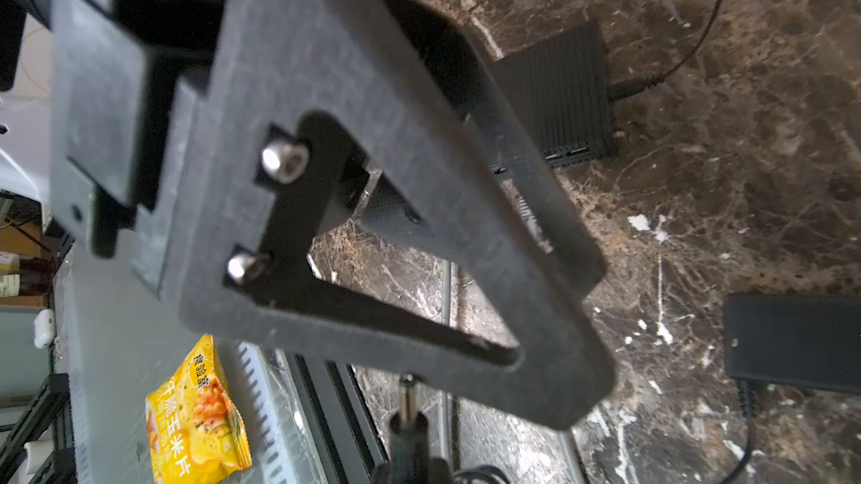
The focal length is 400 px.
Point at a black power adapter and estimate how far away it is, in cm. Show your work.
Location: (804, 342)
Edge pixels: (809, 388), (813, 297)
Size in the image = sqrt((813 - 809)^2 + (388 - 297)^2) = 91 px
True size: about 3.4 cm
Distance = focal length * true size / size in the image = 400 * 3.4 / 91 = 14.9 cm
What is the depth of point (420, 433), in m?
0.083
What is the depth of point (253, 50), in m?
0.054
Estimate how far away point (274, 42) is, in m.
0.054
